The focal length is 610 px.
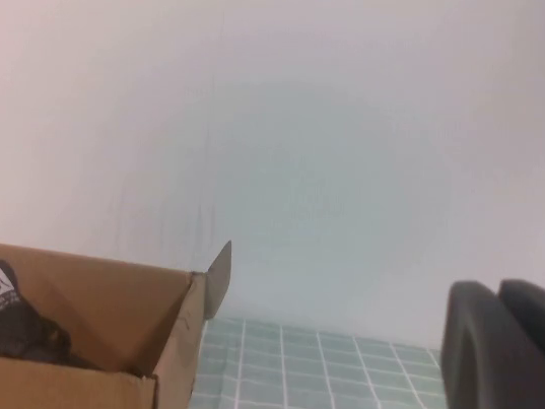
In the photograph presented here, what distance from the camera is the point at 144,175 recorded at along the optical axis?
2.320 ft

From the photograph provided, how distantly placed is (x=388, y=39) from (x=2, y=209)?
1.577 ft

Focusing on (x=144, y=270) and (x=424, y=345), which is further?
(x=424, y=345)

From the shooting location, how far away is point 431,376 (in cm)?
70.2

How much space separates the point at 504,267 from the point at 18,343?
520 mm

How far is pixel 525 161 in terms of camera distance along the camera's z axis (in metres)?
0.681

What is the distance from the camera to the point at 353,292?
734 mm

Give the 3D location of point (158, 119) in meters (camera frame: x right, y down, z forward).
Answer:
(-0.127, -0.095, 0.688)

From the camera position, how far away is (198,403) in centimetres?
57.4

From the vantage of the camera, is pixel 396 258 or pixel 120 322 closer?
pixel 120 322

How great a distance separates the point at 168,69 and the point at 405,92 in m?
0.257

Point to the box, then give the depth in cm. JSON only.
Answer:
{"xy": [64, 397], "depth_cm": 32.4}

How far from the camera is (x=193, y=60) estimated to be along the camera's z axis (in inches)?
26.38

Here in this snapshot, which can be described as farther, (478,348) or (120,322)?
(120,322)

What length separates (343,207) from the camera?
705mm

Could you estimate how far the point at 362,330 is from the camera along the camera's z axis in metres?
0.744

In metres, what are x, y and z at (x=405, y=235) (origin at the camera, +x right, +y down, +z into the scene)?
(0.153, 0.036, 0.711)

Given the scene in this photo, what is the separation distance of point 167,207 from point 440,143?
0.316 m
